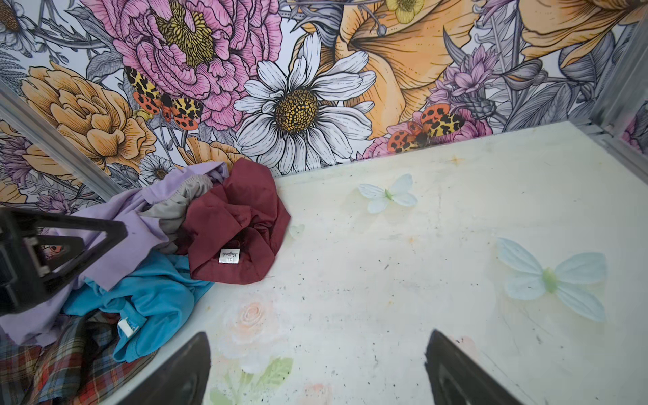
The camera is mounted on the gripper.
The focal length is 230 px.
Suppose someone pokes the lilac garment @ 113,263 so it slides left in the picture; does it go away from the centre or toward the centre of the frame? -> away from the centre
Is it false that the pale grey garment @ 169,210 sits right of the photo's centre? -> yes
